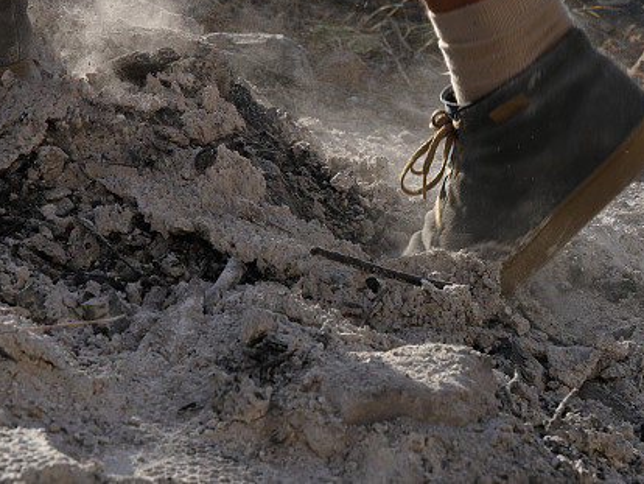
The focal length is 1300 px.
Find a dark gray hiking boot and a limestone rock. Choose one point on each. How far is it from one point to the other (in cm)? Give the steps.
Dark gray hiking boot: at (537, 157), depth: about 93.4 cm
Limestone rock: at (414, 385), depth: about 79.3 cm
Gap across the image: about 15.4 cm
Depth gap = 93.4 - 79.3 = 14.1 cm
Distance = sqrt(gap across the image^2 + depth gap^2) = sqrt(15.4^2 + 14.1^2) = 20.9 cm
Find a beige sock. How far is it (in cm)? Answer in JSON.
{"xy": [501, 33], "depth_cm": 90.0}
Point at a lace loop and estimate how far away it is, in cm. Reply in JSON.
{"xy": [430, 154], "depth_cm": 103.0}
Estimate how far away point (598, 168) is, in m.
0.921
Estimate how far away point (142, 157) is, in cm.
102.6
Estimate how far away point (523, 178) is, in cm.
94.1
